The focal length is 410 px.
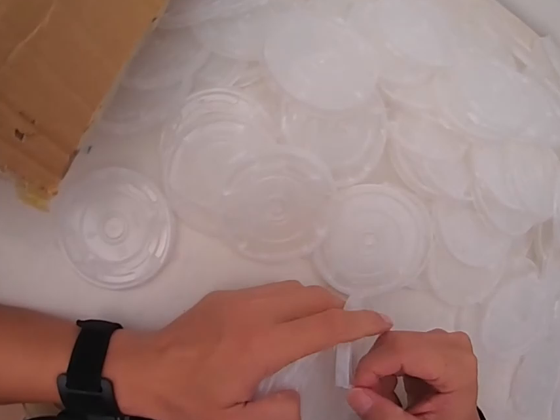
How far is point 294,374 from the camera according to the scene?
23.9 cm

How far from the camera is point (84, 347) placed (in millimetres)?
221

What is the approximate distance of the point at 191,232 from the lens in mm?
294

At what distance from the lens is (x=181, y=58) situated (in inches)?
10.82

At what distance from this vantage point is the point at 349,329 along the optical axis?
22.0 centimetres

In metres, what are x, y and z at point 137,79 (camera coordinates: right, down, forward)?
(-0.106, -0.092, 0.272)

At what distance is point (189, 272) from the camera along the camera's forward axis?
28.9cm

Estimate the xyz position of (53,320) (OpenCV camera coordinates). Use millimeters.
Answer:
(-141, 73, 218)

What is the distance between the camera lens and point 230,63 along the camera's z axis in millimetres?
289

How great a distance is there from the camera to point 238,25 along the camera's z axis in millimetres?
290

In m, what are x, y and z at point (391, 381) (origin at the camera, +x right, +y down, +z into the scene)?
(0.073, 0.119, 0.250)

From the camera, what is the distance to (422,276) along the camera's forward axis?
333 millimetres
